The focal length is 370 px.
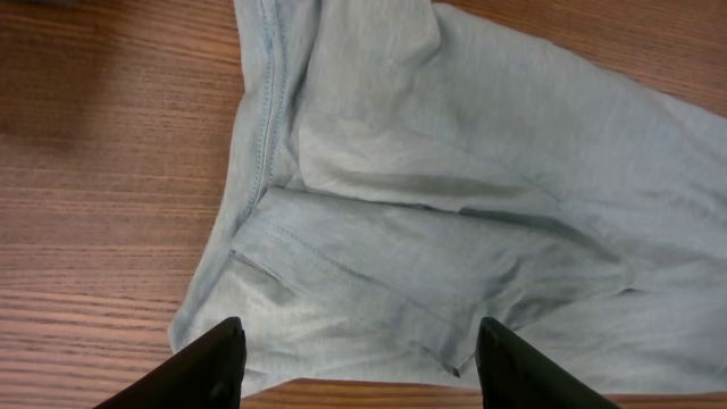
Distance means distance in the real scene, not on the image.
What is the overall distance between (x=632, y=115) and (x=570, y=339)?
6.00 inches

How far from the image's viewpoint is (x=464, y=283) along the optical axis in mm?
225

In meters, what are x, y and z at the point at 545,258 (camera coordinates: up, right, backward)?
(-0.033, 0.114, -0.230)

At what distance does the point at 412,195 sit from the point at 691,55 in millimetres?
189

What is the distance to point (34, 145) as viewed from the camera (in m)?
0.163

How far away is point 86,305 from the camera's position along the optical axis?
0.608 feet

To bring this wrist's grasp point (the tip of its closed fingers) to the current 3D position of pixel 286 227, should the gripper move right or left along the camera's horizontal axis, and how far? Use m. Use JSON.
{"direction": "left", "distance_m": 0.040}

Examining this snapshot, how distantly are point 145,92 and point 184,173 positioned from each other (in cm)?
4.0

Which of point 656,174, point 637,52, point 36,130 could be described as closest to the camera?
point 36,130

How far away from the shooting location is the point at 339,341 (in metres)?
0.218

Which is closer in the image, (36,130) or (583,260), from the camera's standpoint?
(36,130)

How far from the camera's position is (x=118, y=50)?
0.160 meters

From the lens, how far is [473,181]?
0.210 metres

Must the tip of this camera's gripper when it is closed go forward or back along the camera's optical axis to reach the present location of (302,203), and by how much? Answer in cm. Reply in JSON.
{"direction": "forward", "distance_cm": 9.9}

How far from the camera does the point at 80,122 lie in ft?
0.539

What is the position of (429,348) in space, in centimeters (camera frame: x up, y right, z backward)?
(-9.0, 4.1, -23.1)

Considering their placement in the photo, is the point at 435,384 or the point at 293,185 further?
the point at 435,384

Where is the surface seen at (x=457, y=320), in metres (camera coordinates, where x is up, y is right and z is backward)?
(-0.072, 0.058, -0.231)

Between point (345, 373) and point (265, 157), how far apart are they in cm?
13.8

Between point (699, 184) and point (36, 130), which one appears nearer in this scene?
point (36, 130)

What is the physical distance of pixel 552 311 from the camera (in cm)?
24.4

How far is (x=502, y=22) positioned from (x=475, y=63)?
0.025 metres

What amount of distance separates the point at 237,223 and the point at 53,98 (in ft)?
0.313

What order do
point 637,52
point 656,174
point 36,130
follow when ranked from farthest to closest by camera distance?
point 656,174
point 637,52
point 36,130

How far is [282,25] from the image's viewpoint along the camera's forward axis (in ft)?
0.561

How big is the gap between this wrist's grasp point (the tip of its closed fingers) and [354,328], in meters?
0.130

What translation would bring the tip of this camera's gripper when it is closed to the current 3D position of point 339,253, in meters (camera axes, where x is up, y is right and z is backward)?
(0.007, -0.013, -0.110)
